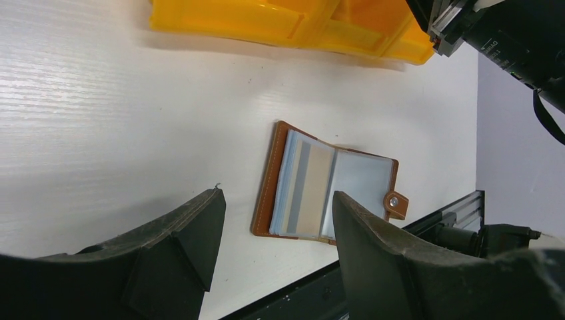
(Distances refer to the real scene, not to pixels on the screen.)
### Distance, point column 316, row 14 to point column 306, row 141?
My estimate is 10.9 centimetres.

### Estimate the distance from the camera to point column 228, row 270.
Estimated at 23.7 centimetres.

### From where the camera sits, does point column 54, row 121 lie nearer than point column 170, row 101? Yes or no?
Yes.

### Is point column 306, row 141 or is point column 56, row 199 the farther one from the camera?
Farther: point column 306, row 141

### Is distance camera to point column 514, row 179 smaller than 30 centimetres? Yes or no?
No.

### Is the separation between point column 316, row 14 and the camera under 29 centimetres? Yes or no?
Yes.

